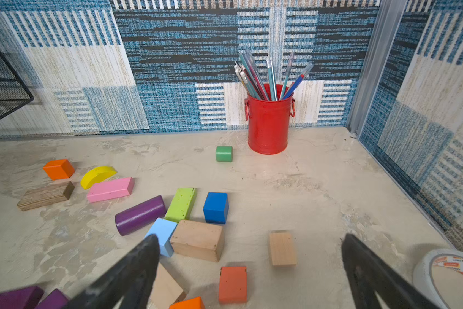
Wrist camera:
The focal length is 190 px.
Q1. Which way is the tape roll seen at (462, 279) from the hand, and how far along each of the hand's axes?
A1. 24.6 cm to the right, 14.2 cm down, 6.7 cm forward

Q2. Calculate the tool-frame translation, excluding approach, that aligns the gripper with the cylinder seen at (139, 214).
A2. 15.7 cm to the left, 11.1 cm down

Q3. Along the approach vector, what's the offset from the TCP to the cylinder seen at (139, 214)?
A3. 12.6 cm

